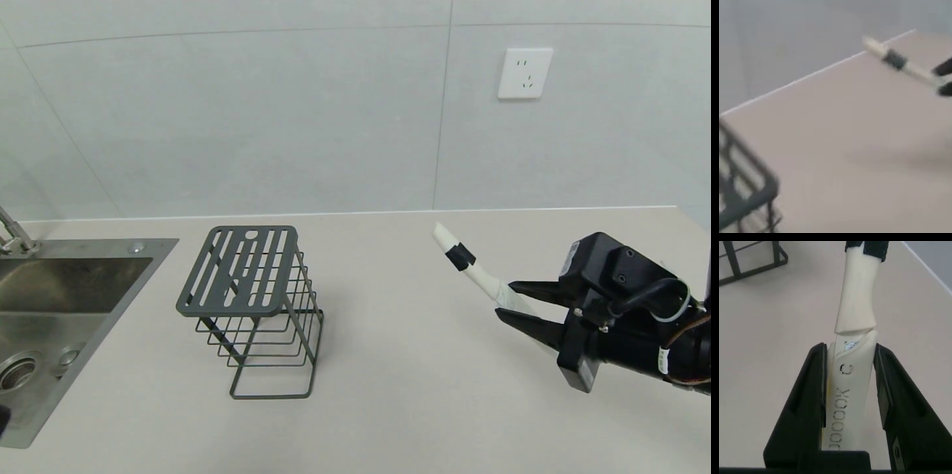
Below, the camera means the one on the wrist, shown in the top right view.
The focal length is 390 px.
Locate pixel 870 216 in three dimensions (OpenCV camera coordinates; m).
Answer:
(0.047, 0.138, 0.537)

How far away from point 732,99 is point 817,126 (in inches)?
7.46

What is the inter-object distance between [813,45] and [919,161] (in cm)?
39.0

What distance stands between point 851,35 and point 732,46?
35.8cm

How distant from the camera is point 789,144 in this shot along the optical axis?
2.191 feet

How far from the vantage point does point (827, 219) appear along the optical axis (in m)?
0.53

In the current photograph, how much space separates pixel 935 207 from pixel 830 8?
52.7cm

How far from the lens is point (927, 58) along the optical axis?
3.346ft

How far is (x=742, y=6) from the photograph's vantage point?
28.07 inches

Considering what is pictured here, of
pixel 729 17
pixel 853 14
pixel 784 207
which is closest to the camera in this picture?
pixel 784 207

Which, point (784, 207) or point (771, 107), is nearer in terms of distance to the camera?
point (784, 207)

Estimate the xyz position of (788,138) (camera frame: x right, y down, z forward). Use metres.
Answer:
(-0.084, 0.039, 0.685)

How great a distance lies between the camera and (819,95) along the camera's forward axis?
2.690 ft

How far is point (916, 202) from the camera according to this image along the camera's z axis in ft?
1.86

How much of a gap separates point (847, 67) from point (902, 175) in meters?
0.40

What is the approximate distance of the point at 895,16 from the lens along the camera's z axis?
110.4cm

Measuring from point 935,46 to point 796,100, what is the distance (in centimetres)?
49.1

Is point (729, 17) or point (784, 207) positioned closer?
point (784, 207)

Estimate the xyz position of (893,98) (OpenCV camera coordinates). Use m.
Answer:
(0.120, -0.039, 0.825)

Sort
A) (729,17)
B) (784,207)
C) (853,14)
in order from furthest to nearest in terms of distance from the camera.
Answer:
(853,14) → (729,17) → (784,207)

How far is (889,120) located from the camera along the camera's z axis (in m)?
0.75

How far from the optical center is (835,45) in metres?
0.96
